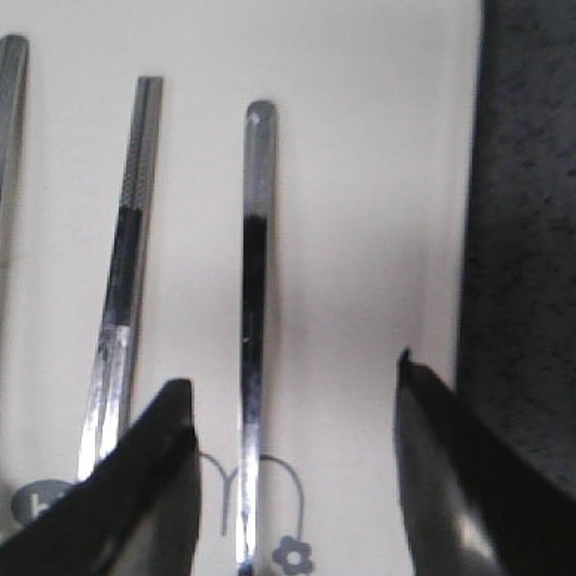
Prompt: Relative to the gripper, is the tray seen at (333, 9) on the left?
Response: no

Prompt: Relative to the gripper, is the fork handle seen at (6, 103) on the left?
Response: yes

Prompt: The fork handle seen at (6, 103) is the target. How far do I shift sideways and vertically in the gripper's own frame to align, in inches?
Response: left 3.6 / up 1.0

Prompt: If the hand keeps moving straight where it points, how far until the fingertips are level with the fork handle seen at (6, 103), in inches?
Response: 5.1

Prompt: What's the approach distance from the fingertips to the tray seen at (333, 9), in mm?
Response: 131

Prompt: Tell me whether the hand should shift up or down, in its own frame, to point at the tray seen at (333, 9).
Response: up

